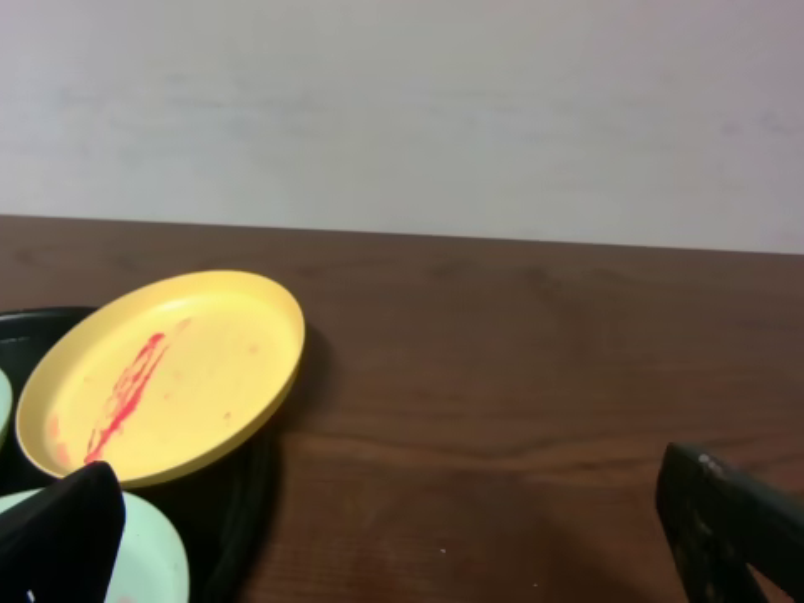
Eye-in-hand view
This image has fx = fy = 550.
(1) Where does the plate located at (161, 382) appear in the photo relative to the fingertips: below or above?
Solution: above
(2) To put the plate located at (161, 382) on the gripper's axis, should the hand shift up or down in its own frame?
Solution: down
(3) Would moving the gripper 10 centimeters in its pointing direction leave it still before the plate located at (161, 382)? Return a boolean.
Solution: true
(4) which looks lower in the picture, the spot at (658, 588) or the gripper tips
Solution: the spot at (658, 588)
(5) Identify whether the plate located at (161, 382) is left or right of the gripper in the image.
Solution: left
